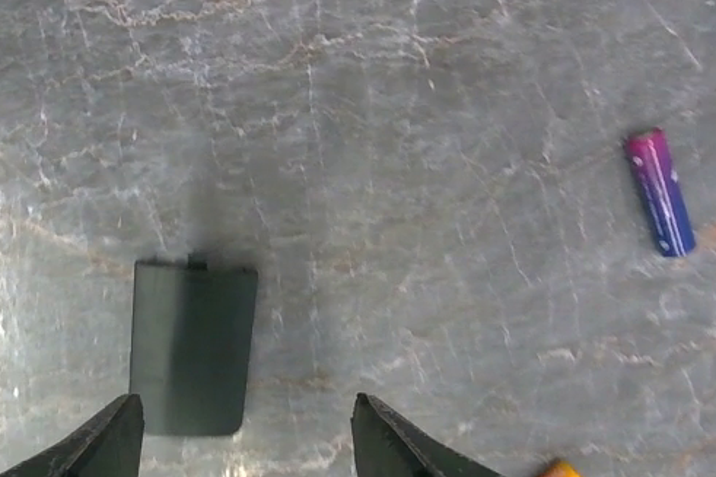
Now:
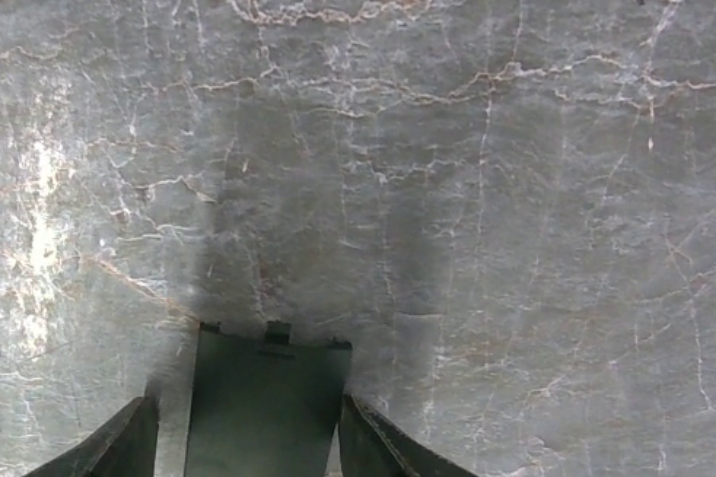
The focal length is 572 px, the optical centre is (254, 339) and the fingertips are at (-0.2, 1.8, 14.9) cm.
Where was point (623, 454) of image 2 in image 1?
[475, 334]
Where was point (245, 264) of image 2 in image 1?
[147, 213]
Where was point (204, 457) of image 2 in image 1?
[144, 382]
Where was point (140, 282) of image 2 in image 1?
[65, 238]
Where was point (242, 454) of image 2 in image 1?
[177, 375]
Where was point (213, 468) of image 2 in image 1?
[152, 392]
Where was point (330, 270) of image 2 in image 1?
[214, 209]
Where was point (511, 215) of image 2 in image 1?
[343, 149]
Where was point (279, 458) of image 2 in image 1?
[209, 376]
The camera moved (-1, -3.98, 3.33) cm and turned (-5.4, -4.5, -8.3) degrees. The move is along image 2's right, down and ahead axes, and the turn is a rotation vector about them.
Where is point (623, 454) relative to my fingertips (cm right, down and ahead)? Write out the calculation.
Same point in image 1: (475, 334)
Lens distortion: small
Without the rotation = (475, 334) rotated by (5.4, 4.5, 8.3) degrees = (531, 316)
Disparity in y = 316 - 454 = -138 px
Pixels from centre = 316 - 339 = -23 px
Depth = (focal length * move down - pixels from centre * move ahead) / disparity = (572 * (-3.98) - (-23) * 3.33) / (-138) = (-2276.56 - (-76.59)) / (-138) = -2199.97 / (-138) = 15.9 cm
Right of the camera = (x - centre x) * depth / focal length = (623 - 254) * 15.9 / 572 = 10.3 cm
Down from the camera = (y - centre y) * depth / focal length = (454 - 339) * 15.9 / 572 = 3.2 cm
Offset = (right, down, depth) - fingertips = (10.3, 3.2, 15.9) - (-0.2, 1.8, 14.9) = (10.5, 1.4, 1.0) cm
Between the fingers? no
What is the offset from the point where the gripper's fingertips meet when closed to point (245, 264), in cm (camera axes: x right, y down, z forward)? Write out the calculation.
Same point in image 1: (147, 213)
Lens distortion: small
Without the rotation = (147, 213) rotated by (5.4, 4.5, 8.3) degrees = (214, 146)
Disparity in y = 146 - 264 = -118 px
Pixels from centre = 146 - 339 = -193 px
Depth = (focal length * move down - pixels from centre * move ahead) / disparity = (572 * (-3.98) - (-193) * 3.33) / (-118) = (-2276.56 - (-642.69)) / (-118) = -1633.87 / (-118) = 13.8 cm
Right of the camera = (x - centre x) * depth / focal length = (245 - 254) * 13.8 / 572 = -0.2 cm
Down from the camera = (y - centre y) * depth / focal length = (264 - 339) * 13.8 / 572 = -1.8 cm
Offset = (right, down, depth) - fingertips = (-0.2, -1.8, 13.8) - (-0.2, 1.8, 14.9) = (0.0, -3.6, -1.1) cm
Between the fingers? no
